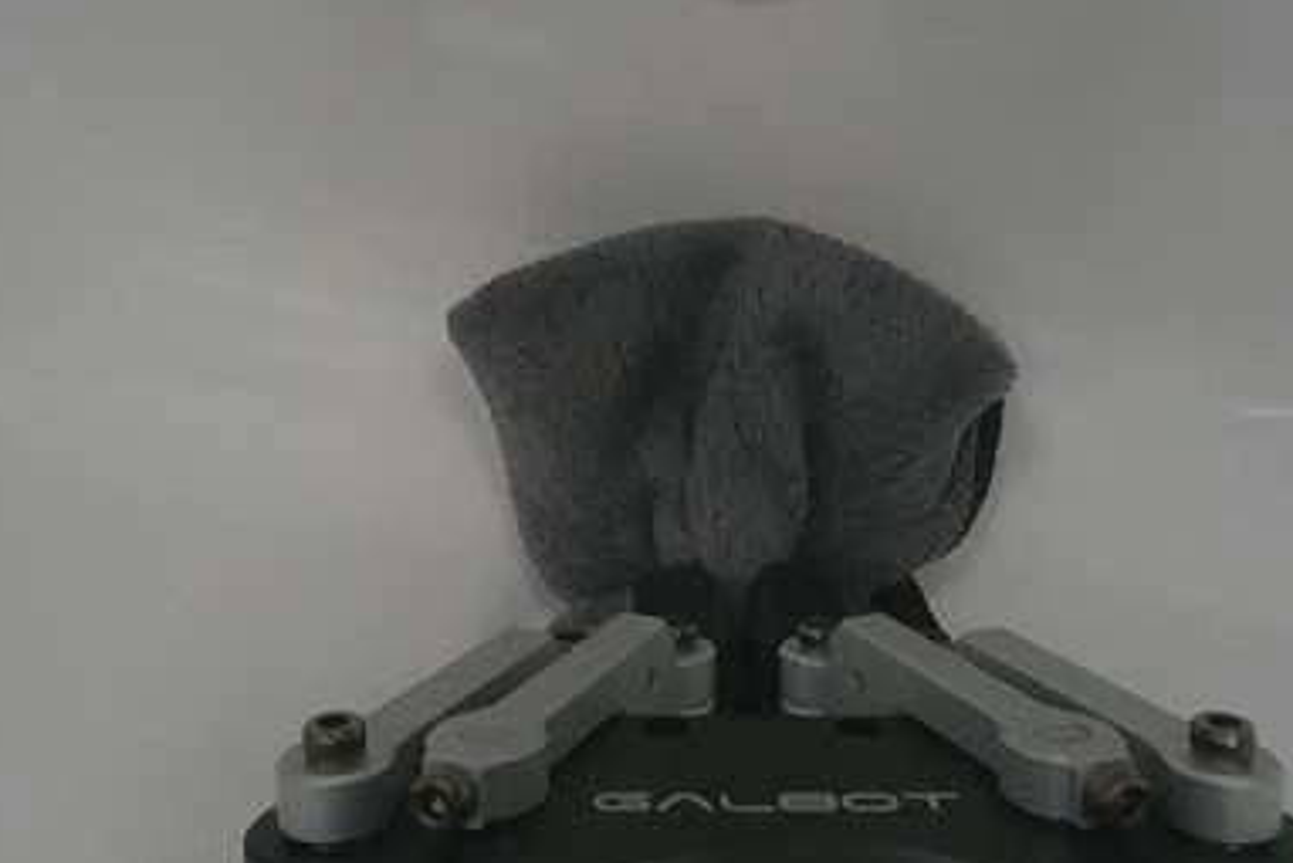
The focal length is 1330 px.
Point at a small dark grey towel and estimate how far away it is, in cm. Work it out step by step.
Position in the image: (729, 397)
Edge pixels: (729, 602), (734, 220)
Size in the image = sqrt((734 - 729)**2 + (602 - 220)**2) = 382 px
Actual size ~ 5.5 cm
Depth = focal length * actual size / size in the image = 1330 * 5.5 / 382 = 19.1 cm
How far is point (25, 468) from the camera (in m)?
0.242
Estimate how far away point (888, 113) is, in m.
0.219
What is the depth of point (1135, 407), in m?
0.233
